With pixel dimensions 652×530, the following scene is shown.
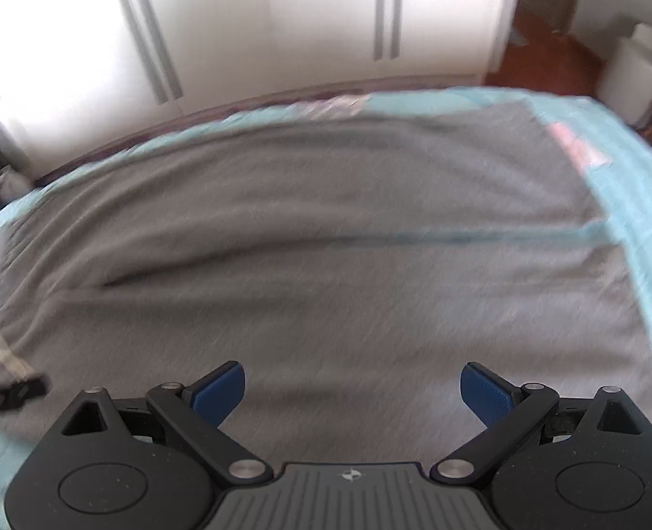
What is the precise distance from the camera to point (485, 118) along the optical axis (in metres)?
0.490

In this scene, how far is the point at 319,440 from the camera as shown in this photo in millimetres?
269

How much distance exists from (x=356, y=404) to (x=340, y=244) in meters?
0.159

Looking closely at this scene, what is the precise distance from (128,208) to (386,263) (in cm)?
33.6

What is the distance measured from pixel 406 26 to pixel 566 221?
3.686 ft

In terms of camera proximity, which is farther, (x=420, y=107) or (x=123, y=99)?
(x=123, y=99)

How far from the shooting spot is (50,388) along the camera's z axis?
0.322 metres

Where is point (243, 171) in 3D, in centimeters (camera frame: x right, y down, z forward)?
(-10.2, -11.4, 41.8)

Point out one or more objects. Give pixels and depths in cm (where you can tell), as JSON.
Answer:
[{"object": "white bin", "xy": [636, 75]}, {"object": "leg hems", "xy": [598, 246], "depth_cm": 33.9}, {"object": "pants", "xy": [323, 265], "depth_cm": 35.3}]

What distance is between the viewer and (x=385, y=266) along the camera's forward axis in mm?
352

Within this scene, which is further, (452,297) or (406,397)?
(452,297)

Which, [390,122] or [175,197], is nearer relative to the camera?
[175,197]

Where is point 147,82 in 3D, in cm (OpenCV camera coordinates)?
(-68.6, -69.3, 109.9)

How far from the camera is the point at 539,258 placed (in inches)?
13.52

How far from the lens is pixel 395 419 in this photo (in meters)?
0.272

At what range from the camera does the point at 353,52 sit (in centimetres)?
118.3

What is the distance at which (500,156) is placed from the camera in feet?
1.422

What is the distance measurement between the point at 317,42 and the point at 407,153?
982 millimetres
